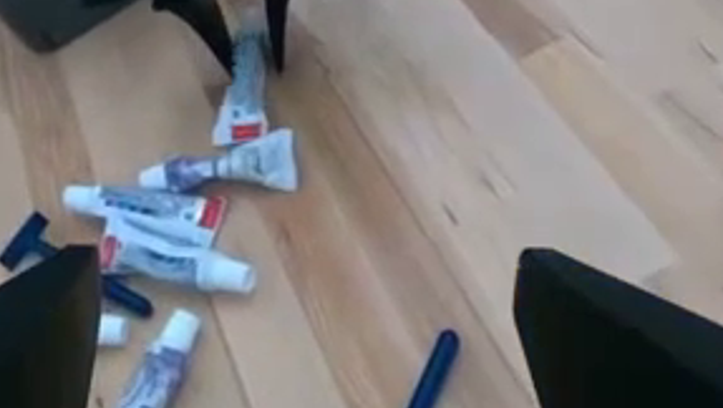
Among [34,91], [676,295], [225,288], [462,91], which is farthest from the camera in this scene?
[34,91]

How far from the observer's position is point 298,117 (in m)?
0.512

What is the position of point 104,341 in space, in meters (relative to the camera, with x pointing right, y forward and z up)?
(-0.144, 0.449, -0.077)

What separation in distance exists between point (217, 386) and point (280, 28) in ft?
0.722

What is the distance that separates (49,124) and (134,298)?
17.2 centimetres

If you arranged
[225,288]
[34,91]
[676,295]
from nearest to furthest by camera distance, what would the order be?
[676,295] → [225,288] → [34,91]

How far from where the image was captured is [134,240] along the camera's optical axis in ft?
1.542

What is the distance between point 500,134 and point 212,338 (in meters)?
0.196

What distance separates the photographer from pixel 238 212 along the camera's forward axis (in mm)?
484

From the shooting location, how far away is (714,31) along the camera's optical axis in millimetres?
486

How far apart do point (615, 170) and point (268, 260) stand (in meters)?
0.191

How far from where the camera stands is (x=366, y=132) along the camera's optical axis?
0.496 metres

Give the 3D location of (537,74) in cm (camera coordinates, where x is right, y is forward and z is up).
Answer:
(10.1, 49.4, 7.6)

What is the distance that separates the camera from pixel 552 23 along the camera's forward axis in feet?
1.677

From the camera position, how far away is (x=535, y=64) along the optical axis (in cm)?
49.9

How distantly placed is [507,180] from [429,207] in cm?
4.4

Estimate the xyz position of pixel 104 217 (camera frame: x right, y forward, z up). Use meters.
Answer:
(-0.161, 0.500, -0.009)

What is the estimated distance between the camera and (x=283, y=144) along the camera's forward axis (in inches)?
18.94

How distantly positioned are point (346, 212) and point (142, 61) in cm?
20.5

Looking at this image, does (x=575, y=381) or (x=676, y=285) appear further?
(x=676, y=285)

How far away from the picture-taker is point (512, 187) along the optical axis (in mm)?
459

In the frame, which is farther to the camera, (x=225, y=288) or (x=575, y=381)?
(x=225, y=288)

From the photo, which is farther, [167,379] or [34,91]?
[34,91]
